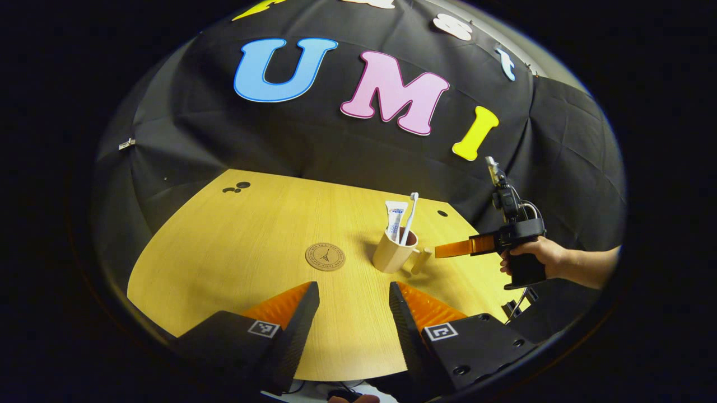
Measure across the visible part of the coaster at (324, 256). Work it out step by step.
Real size: about 9.0 cm
Opposite edges: (305, 257), (345, 257)
Size in pixels = 345 - 305 = 40 px
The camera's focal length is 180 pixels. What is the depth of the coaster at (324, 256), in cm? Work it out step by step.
Depth = focal length * real size / size in pixels = 180 * 9.0 / 40 = 40.5 cm
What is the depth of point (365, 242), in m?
0.465
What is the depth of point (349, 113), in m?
0.550
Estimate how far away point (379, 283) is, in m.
0.353
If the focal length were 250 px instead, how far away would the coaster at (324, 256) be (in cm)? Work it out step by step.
Depth = focal length * real size / size in pixels = 250 * 9.0 / 40 = 56.2 cm
